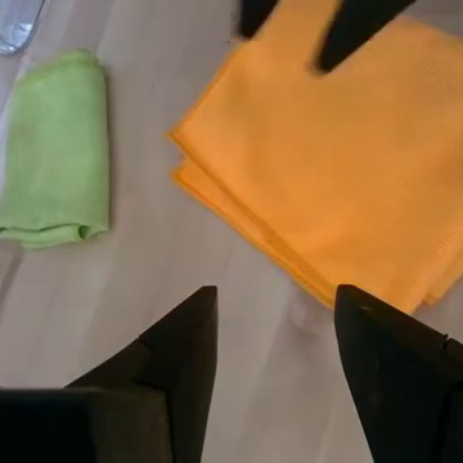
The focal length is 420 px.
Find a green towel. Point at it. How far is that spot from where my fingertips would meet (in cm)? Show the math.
Where the fingertips would meet: pixel (272, 308), depth: about 11.0 cm
Green towel: pixel (54, 205), depth: about 32.7 cm
Forward = object depth - fingertip depth = 32.7 - 11.0 = 21.7 cm
Right of the fingertips: about -15.1 cm
Down from the fingertips: about -4.3 cm
Straight-line distance = sqrt(forward^2 + right^2 + down^2) = sqrt(21.7^2 + (-15.1)^2 + (-4.3)^2) = 26.8 cm
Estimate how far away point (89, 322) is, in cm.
32.3
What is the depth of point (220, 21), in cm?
31.9
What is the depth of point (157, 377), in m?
0.061
